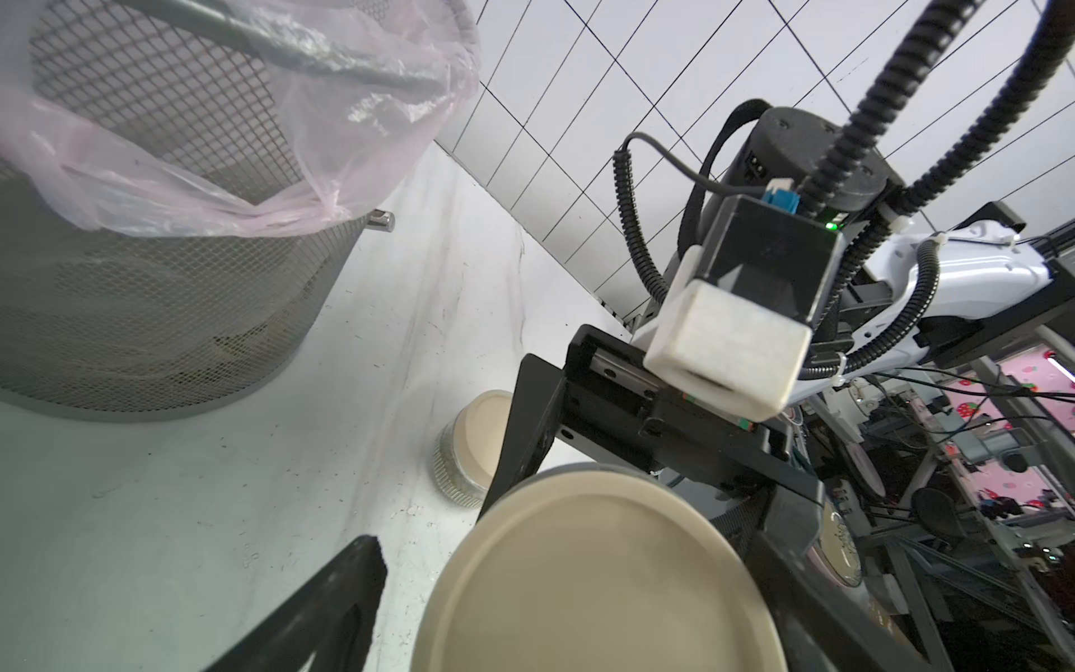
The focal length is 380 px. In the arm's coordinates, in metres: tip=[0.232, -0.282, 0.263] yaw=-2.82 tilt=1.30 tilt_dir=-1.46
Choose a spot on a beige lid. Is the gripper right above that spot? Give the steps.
Beige lid: pixel (591, 577)
Going straight down, the gripper lands at: (556, 551)
Error right in the image ≈ 0.003 m
Error up in the image ≈ -0.006 m
Image right, in the arm's axes = (cos(yaw), sin(yaw)) = (cos(-2.82), sin(-2.82)) = (-0.949, -0.316)
Image up, in the arm's axes = (-sin(yaw), cos(yaw)) = (0.316, -0.949)
Move = error right · image right + error up · image up = 0.003 · (-0.949, -0.316) + (-0.006) · (0.316, -0.949) = (-0.005, 0.005) m
New position = tip + move = (0.232, -0.282) + (-0.005, 0.005) = (0.227, -0.277) m
Distance to move = √((-0.005)² + 0.005²) = 0.007 m
Lined up (within 0.02 m)? 0.007 < 0.02, so yes
